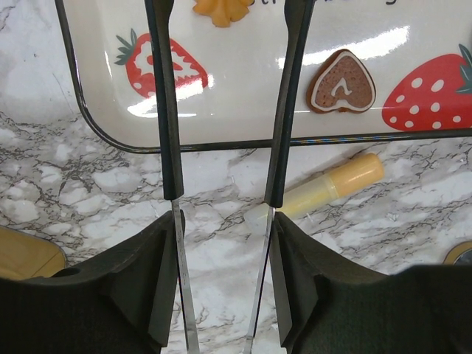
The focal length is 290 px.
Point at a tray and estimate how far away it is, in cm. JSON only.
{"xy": [405, 42], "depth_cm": 20.8}
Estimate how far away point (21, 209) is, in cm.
25.2
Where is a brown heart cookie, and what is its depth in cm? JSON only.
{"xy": [341, 86], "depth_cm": 20.8}
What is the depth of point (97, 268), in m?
0.075
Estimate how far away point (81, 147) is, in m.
0.234
